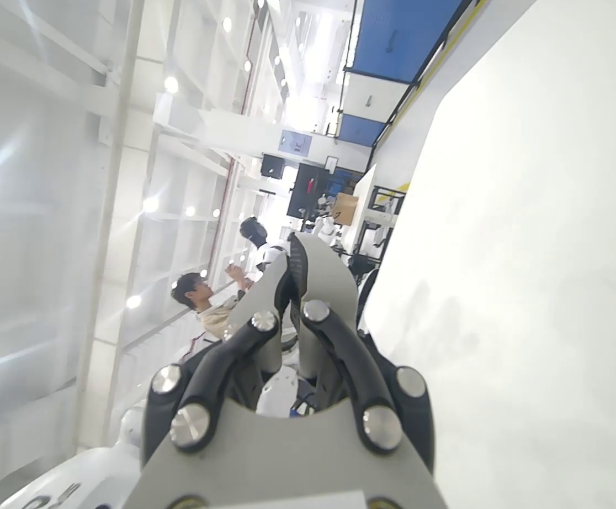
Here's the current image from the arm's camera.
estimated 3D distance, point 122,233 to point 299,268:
4.0 m
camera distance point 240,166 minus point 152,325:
0.9 m
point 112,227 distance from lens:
3.2 m
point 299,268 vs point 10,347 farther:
point 10,347
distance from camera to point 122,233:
3.3 m
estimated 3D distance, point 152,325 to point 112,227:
1.9 m
